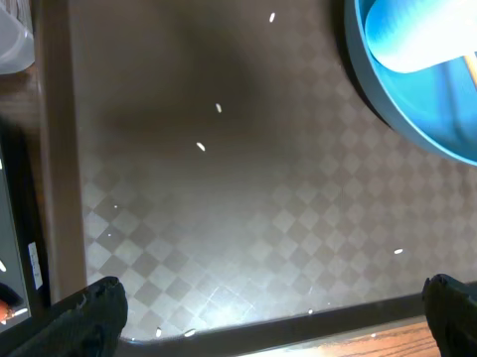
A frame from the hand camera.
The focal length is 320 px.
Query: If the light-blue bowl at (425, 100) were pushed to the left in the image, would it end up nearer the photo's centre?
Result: yes
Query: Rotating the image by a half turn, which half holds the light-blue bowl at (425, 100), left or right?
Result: left
